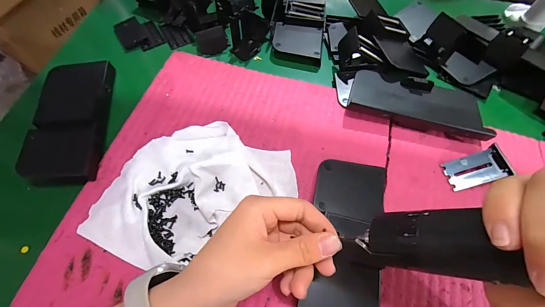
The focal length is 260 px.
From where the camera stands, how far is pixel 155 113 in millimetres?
328

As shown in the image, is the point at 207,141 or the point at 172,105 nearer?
the point at 207,141

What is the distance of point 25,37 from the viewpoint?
3.475 feet

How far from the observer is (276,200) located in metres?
0.21

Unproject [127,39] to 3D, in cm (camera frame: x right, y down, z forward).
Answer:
(-20.9, -16.4, 38.0)

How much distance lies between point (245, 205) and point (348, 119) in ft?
0.62

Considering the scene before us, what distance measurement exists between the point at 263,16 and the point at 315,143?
22.9cm

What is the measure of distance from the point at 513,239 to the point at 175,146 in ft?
0.94

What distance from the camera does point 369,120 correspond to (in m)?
0.33

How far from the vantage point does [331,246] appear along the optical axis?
0.636 feet

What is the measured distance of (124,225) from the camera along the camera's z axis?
0.865ft

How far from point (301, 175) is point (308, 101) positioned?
0.10 metres

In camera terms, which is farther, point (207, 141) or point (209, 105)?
point (209, 105)

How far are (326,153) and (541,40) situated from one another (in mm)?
385

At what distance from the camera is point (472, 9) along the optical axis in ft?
1.48

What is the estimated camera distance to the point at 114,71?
357mm

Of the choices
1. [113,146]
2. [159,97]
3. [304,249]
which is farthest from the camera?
[159,97]

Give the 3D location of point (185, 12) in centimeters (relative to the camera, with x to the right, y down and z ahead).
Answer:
(-13.4, -21.7, 40.6)

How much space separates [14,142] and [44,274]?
0.478 ft

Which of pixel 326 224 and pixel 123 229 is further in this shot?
pixel 123 229

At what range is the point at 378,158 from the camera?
308 millimetres

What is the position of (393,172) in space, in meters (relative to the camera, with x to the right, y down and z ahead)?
(0.138, 0.022, 0.302)

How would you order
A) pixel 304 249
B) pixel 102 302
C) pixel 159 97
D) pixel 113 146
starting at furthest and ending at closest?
pixel 159 97 > pixel 113 146 > pixel 102 302 > pixel 304 249
